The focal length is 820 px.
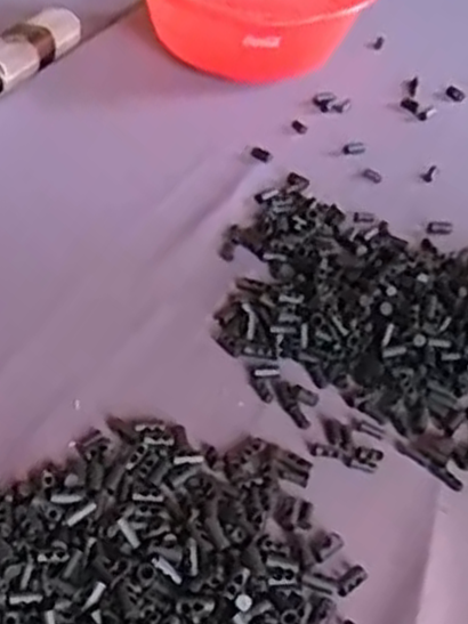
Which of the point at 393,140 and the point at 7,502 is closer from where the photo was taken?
the point at 7,502

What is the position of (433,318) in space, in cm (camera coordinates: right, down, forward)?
(13.6, 0.6, 58.7)

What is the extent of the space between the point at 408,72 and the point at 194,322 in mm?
471

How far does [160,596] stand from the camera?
0.404 m

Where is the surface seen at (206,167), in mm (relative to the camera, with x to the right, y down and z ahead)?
(-26, -124, 726)

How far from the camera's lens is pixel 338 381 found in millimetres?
551

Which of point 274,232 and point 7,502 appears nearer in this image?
point 7,502

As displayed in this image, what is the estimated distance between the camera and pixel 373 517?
476 mm

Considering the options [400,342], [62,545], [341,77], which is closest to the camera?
[62,545]

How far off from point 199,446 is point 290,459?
0.183 ft

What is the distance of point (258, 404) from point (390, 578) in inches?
5.43

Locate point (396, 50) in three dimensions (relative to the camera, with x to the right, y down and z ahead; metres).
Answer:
(0.174, -0.282, 0.954)

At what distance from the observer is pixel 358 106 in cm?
84.4

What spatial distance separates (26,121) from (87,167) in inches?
3.39

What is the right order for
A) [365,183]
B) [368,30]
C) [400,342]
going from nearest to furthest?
[400,342]
[365,183]
[368,30]

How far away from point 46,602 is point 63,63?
59.2 cm

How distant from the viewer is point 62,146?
2.341ft

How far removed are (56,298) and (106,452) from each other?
150 millimetres

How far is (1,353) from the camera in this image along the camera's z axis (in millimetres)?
525

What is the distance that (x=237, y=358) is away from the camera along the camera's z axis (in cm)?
55.4

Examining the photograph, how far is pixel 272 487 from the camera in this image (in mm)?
475

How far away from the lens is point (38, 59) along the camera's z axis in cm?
81.9

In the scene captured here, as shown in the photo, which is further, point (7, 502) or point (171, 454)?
point (171, 454)
